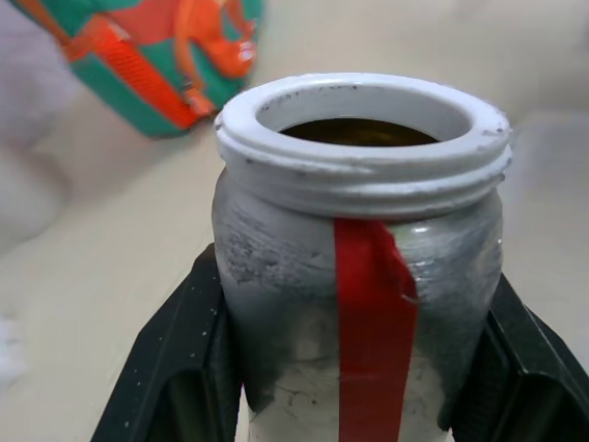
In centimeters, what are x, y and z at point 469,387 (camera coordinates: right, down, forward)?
(2.9, 2.8, 6.7)

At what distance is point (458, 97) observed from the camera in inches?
2.50

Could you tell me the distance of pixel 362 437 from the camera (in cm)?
6.6

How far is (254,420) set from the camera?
78 millimetres

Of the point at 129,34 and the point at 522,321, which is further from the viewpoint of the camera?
the point at 129,34

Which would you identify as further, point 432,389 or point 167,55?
point 167,55

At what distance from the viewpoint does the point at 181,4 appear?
1.035ft

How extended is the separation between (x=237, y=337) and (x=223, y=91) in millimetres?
330

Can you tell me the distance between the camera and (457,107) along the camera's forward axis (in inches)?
2.46

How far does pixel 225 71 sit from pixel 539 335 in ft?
1.126

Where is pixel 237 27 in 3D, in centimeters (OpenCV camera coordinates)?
(-4.9, -16.7, 35.1)

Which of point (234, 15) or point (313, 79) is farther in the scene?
point (234, 15)

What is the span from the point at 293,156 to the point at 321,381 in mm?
34

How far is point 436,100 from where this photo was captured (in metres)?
0.064

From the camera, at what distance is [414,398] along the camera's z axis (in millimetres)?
63

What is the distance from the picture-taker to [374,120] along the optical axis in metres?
0.069

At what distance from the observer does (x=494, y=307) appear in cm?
6.5

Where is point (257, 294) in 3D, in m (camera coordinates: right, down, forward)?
(-0.005, 0.010, 0.058)

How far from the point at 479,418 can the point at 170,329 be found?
0.051 meters

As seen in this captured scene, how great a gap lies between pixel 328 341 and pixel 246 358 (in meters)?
0.018
